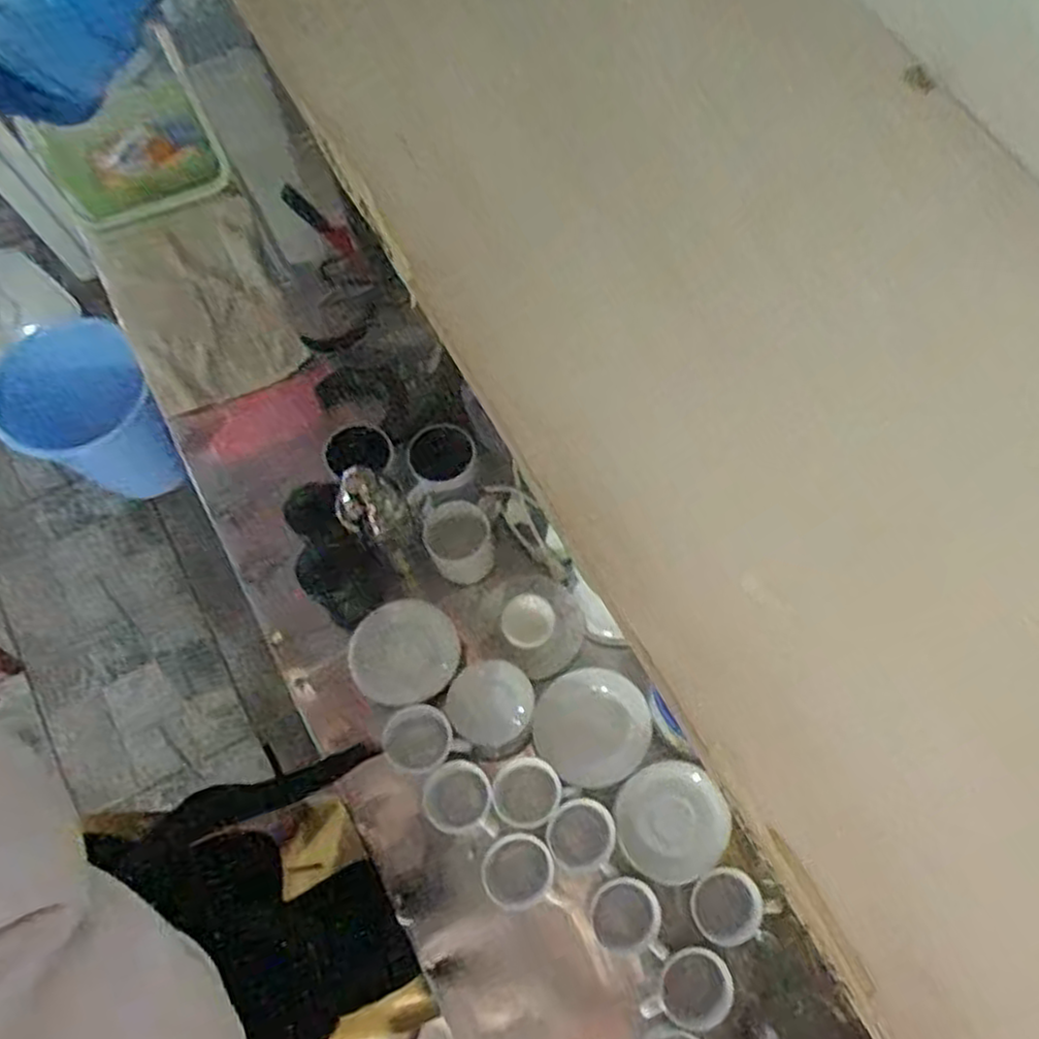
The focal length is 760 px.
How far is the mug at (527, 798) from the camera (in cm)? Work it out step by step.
Opposite edges: (527, 756), (527, 831)
True size ~ 9.9 cm
Size in pixels = 831 - 756 = 75 px
Depth = focal length * true size / size in pixels = 760 * 9.9 / 75 = 100.3 cm
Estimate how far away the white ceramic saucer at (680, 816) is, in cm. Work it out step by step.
Opposite edges: (672, 760), (672, 888)
True size ~ 16.0 cm
Size in pixels = 888 - 760 = 128 px
Depth = focal length * true size / size in pixels = 760 * 16.0 / 128 = 95.0 cm
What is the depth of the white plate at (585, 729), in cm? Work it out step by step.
Opposite edges: (592, 667), (592, 792)
True size ~ 16.8 cm
Size in pixels = 792 - 667 = 125 px
Depth = focal length * true size / size in pixels = 760 * 16.8 / 125 = 102.1 cm
